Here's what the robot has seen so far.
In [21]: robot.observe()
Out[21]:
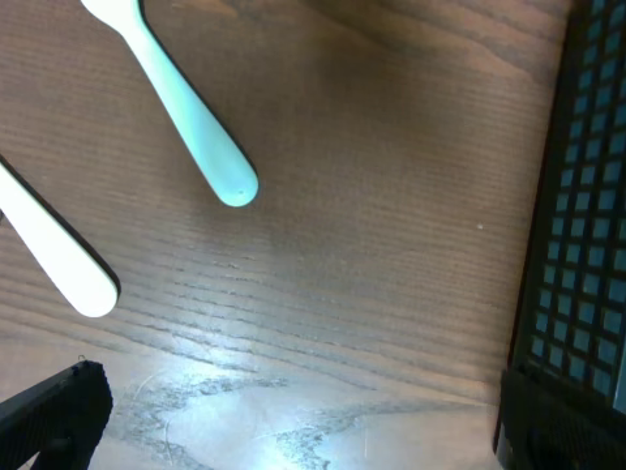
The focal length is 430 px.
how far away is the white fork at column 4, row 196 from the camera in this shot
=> ~20.4 centimeters
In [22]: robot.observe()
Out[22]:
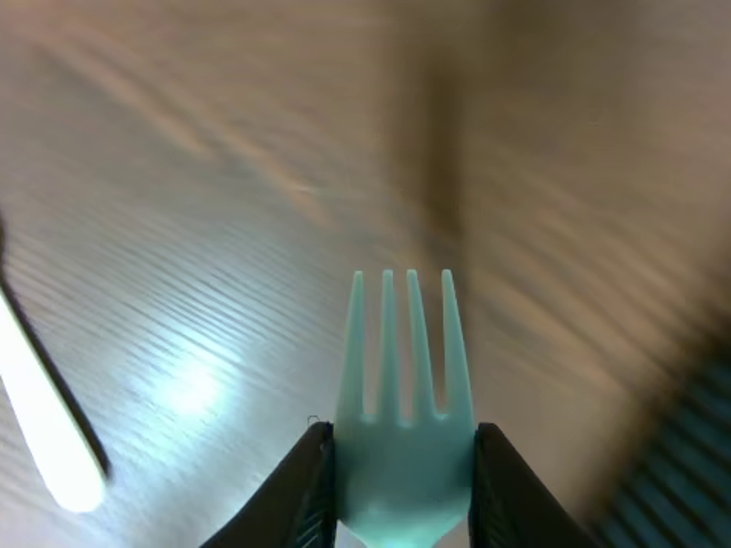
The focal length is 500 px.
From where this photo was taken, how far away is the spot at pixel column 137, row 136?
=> ~20.9 centimeters
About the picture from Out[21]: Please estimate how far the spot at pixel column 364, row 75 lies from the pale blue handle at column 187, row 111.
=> ~9.4 centimeters
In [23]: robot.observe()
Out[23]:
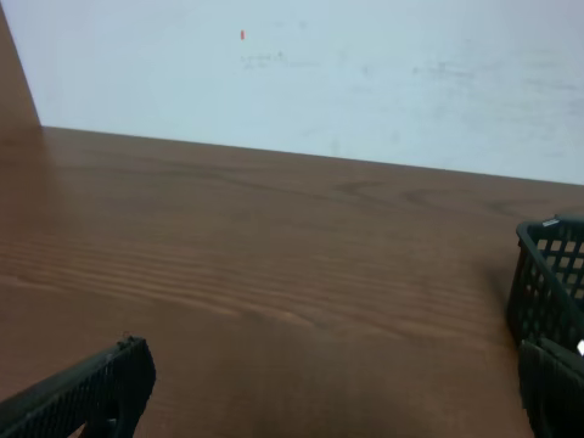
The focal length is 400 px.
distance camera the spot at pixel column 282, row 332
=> ~31.8 centimeters
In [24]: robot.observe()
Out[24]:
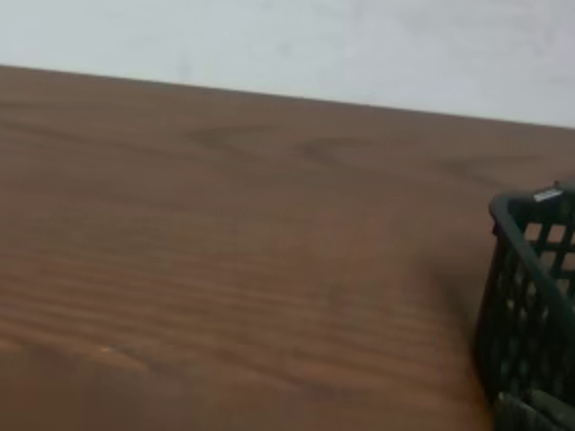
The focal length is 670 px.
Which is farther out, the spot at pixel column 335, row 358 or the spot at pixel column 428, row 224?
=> The spot at pixel column 428, row 224
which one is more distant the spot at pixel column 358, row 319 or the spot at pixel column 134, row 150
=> The spot at pixel column 134, row 150
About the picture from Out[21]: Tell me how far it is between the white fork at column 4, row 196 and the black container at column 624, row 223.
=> ~27.9 centimeters
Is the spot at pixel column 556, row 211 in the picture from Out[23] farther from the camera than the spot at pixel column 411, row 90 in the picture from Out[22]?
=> Yes
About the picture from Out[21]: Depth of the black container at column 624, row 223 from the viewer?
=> ~17.1 centimeters
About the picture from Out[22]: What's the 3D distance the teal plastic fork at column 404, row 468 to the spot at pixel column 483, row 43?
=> ~18.7 centimeters
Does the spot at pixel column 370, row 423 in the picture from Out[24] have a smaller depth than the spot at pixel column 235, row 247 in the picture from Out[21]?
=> No
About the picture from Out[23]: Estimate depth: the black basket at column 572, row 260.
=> ~30.6 centimeters
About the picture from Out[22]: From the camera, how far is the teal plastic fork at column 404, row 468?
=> ~8.8 centimeters
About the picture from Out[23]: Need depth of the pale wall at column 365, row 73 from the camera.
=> ~54.1 centimeters
